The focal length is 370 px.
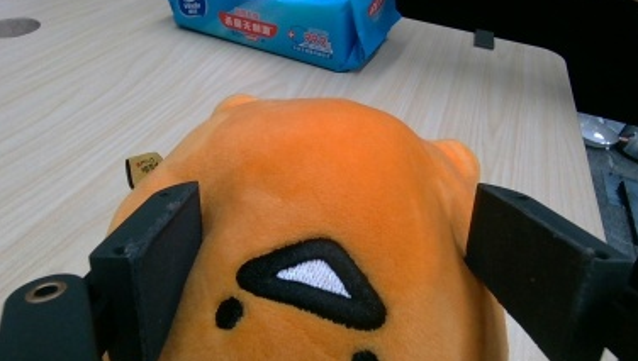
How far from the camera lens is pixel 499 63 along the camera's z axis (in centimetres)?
37.5

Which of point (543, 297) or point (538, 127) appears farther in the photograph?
point (538, 127)

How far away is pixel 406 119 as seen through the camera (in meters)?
0.29

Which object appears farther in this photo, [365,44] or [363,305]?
[365,44]

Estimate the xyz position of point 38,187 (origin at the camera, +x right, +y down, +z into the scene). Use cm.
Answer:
(-16.3, 0.4, 20.6)

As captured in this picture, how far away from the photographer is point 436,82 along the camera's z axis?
0.34 metres

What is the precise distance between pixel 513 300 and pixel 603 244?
22 mm

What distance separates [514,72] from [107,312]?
40.0cm

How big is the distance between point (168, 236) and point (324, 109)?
0.169 ft

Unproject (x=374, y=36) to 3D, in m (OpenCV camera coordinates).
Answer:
(0.050, -0.131, 0.336)

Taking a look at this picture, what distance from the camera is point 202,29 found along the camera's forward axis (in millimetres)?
357

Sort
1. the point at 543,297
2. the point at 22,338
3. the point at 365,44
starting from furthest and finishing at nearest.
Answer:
1. the point at 365,44
2. the point at 543,297
3. the point at 22,338

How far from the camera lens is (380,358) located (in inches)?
3.01

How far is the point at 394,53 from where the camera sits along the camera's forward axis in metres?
0.37

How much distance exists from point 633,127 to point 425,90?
1.53 meters

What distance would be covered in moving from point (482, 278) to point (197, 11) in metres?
0.35

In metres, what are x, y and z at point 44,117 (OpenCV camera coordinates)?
(-0.195, -0.045, 0.252)

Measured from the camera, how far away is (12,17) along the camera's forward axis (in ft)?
1.19

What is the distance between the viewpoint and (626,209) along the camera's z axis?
3.917ft

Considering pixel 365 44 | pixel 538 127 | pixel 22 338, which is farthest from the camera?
pixel 365 44

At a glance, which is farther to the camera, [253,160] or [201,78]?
[201,78]

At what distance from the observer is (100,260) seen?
0.06 metres

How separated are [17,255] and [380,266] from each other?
0.614 ft
